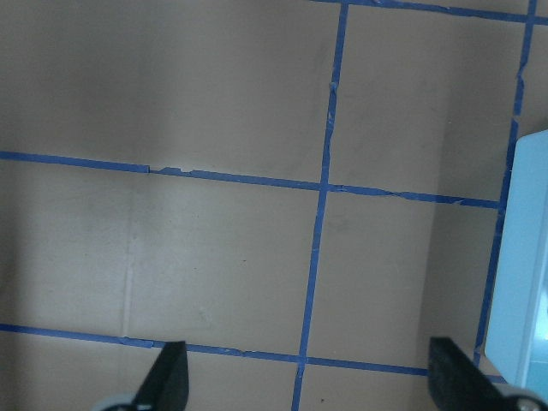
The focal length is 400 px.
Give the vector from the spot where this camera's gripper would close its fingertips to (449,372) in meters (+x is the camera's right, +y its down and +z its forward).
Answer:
(0.044, -0.004, -0.033)

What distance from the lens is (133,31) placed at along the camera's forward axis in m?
0.51

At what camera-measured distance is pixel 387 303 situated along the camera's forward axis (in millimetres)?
539

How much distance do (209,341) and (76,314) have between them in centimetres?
18.7

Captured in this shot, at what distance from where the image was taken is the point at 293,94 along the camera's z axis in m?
0.51

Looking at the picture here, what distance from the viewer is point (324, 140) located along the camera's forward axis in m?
0.52

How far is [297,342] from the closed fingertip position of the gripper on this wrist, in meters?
0.41

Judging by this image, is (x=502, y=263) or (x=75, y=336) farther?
(x=75, y=336)

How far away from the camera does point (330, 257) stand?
534 millimetres

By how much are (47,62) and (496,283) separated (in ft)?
2.16

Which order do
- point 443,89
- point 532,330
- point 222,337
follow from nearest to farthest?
point 532,330
point 443,89
point 222,337

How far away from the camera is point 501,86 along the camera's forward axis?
1.670 feet

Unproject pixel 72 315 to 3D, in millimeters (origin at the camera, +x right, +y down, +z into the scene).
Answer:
(-281, 152, 548)

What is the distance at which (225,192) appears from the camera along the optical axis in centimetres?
52.8

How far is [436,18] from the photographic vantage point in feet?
1.65

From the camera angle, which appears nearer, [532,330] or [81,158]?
[532,330]

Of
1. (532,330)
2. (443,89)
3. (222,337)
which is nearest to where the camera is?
(532,330)

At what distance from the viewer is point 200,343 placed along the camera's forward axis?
0.55m

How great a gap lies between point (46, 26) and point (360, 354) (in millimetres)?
600

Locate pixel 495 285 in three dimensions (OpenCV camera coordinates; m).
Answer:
(0.292, 0.107, 0.529)

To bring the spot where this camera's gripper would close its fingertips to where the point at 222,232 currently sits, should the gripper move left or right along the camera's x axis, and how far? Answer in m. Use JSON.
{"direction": "left", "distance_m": 0.084}

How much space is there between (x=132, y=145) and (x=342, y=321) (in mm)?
368

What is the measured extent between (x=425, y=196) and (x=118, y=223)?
0.41 meters

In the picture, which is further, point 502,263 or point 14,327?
point 14,327

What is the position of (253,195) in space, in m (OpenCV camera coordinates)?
(-0.029, -0.013, 0.528)

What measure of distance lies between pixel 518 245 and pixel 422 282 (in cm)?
12.4

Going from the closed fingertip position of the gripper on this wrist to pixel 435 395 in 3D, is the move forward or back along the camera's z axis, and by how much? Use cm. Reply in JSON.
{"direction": "back", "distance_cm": 2.0}
